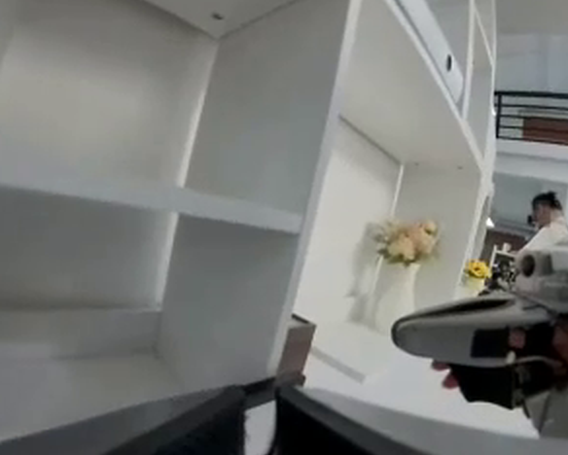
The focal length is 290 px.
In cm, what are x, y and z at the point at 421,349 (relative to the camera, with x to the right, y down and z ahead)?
(8.9, 7.8, 17.2)

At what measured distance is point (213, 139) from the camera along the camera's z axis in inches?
13.55

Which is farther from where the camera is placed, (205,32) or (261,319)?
(205,32)

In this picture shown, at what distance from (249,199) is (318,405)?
0.22 meters

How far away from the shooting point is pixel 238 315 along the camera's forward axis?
10.97 inches

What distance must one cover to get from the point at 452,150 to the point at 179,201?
68.9 cm

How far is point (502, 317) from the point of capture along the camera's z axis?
0.16m

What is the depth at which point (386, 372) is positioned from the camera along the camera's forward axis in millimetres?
538

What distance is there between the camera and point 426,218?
822mm

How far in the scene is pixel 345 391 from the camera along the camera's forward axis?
1.447 feet

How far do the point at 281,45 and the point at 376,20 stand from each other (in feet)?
0.40

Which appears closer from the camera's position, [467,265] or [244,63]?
[244,63]

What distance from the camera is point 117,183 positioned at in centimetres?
13.4

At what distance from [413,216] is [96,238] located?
81.4cm

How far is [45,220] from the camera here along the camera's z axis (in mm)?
293

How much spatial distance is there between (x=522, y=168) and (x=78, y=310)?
4929 millimetres

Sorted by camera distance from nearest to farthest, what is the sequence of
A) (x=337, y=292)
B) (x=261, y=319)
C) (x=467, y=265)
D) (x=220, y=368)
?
(x=261, y=319)
(x=220, y=368)
(x=337, y=292)
(x=467, y=265)

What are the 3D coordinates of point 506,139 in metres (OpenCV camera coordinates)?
(3.291, -1.331, 3.738)

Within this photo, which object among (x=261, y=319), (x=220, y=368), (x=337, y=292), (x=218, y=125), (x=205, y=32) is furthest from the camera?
(x=337, y=292)

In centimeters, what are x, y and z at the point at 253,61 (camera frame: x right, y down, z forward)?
(-3.2, -18.9, 30.9)

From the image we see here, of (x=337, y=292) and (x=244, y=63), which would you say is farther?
(x=337, y=292)

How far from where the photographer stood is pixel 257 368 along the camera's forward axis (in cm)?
25.2

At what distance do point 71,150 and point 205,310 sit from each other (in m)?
0.25
